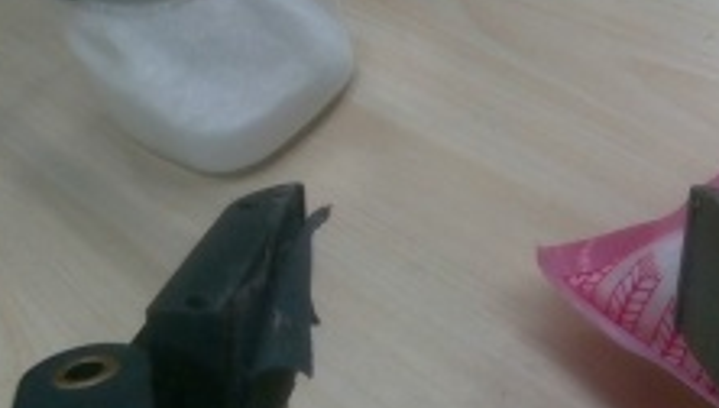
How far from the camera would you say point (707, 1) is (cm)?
24.3 cm from the camera.
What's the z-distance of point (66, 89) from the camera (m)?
Somewhere near 0.270 m.
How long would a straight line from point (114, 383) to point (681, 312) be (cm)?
Looks like 7.9 cm.
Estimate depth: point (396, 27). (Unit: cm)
Estimated at 26.1 cm.
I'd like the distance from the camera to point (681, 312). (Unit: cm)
Roughly 10.2 cm.
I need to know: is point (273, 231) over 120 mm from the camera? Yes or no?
no
